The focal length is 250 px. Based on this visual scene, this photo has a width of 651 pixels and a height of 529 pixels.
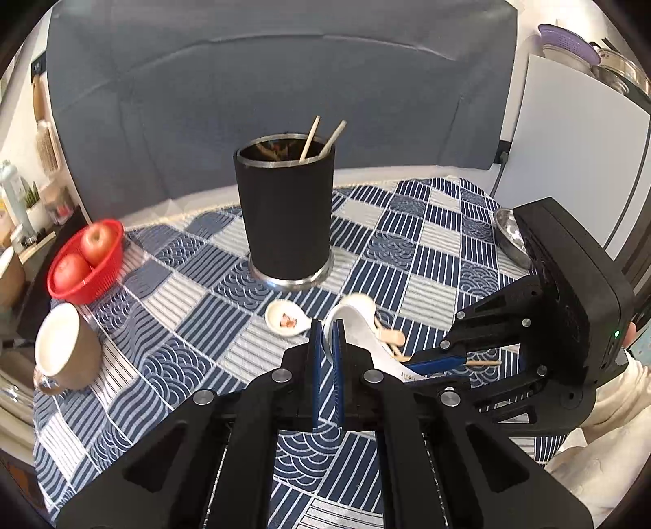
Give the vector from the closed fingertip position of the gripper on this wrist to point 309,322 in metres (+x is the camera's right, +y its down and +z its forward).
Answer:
(-0.016, 0.028, 0.139)

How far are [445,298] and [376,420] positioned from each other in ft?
0.922

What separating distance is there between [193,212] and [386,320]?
0.394 meters

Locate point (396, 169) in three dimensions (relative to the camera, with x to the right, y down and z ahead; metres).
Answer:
(0.180, -0.239, 0.574)

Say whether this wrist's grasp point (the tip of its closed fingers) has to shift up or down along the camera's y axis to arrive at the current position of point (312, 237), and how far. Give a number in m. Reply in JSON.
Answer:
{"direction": "up", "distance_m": 0.065}

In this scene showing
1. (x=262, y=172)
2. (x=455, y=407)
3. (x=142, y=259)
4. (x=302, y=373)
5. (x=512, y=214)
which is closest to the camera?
(x=455, y=407)

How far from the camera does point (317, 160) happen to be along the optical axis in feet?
0.706

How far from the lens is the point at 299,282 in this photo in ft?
1.013

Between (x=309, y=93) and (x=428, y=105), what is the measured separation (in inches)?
11.36

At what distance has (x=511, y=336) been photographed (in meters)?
0.131

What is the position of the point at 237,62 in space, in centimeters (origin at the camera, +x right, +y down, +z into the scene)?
(-15.3, -35.6, 31.4)

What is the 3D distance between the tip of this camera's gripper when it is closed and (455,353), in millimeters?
95

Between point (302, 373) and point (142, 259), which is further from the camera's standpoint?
point (142, 259)

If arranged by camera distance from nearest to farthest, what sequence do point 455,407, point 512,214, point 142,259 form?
1. point 455,407
2. point 142,259
3. point 512,214

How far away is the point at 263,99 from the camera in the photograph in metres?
0.383

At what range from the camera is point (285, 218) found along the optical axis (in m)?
0.242

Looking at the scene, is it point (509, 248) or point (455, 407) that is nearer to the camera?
point (455, 407)

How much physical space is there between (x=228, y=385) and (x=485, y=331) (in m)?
0.234

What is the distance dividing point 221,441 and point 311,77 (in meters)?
0.516

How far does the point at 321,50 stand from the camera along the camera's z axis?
1.107 ft

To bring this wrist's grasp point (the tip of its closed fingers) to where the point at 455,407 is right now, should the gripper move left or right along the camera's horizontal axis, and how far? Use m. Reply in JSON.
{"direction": "right", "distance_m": 0.041}

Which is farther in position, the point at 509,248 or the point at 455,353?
the point at 509,248

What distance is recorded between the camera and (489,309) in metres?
0.158

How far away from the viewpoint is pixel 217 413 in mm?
63

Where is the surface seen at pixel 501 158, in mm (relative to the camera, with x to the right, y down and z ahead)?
(602, -363, 637)

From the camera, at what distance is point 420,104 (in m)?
0.464

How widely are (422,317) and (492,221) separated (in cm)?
33.5
